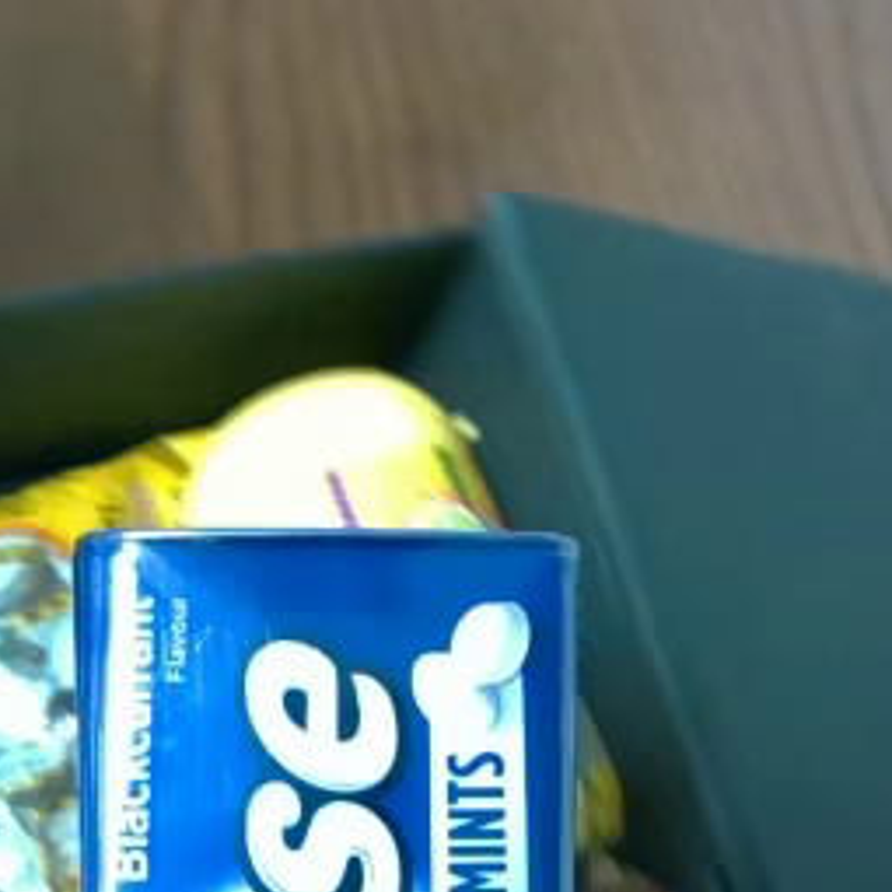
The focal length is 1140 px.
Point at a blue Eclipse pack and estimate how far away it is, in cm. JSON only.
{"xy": [323, 669], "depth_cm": 7.9}
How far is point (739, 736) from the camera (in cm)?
18.9
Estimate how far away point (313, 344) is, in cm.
22.5
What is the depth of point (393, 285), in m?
0.216
